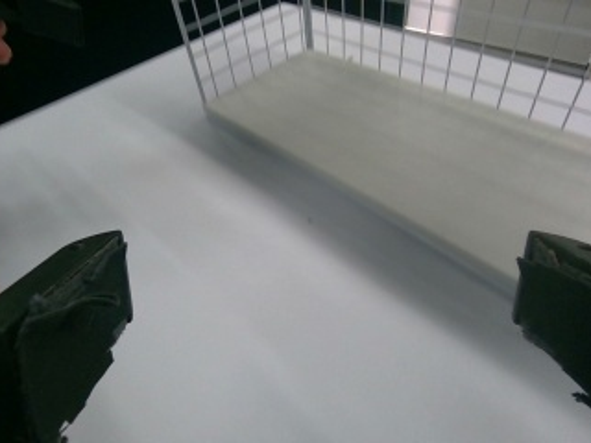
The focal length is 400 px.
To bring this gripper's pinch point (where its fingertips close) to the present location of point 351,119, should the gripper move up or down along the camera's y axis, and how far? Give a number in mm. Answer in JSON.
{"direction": "up", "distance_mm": 98}

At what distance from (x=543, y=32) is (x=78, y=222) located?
5.640ft

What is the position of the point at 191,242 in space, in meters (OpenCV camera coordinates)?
(-0.078, 0.016, 0.300)

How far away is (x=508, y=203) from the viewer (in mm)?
270

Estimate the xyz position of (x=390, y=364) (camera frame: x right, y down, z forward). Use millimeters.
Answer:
(52, 78, 221)

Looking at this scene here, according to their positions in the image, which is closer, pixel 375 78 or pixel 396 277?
pixel 396 277

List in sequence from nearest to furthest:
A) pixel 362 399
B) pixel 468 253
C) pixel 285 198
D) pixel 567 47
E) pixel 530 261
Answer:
1. pixel 530 261
2. pixel 362 399
3. pixel 468 253
4. pixel 285 198
5. pixel 567 47

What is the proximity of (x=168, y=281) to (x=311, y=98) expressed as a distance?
0.224m

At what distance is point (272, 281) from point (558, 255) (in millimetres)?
202

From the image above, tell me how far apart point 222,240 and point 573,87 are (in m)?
0.342

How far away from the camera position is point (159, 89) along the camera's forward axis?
1.554 ft

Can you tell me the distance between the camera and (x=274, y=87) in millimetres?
417

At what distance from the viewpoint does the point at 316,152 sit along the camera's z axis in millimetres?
333

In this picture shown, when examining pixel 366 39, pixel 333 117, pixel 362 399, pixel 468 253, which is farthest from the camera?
pixel 366 39

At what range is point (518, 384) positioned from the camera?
20.6cm

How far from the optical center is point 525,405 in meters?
0.199

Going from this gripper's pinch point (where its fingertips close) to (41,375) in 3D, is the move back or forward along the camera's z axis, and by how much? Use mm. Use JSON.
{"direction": "back", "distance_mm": 56}

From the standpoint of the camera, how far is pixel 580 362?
0.246 feet

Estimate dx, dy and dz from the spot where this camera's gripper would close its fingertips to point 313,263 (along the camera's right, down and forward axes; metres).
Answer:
(0.006, 0.022, 0.162)

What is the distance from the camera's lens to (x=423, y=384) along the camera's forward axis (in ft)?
0.694

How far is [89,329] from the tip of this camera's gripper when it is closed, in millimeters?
62

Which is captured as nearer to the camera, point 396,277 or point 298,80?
point 396,277

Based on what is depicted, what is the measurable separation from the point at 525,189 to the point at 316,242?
0.482ft

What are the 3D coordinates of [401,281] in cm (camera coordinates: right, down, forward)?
(6.7, 3.8, 25.5)

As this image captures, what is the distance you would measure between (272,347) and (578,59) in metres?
1.727

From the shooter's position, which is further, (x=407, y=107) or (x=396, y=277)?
(x=407, y=107)

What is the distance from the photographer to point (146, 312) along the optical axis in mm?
261
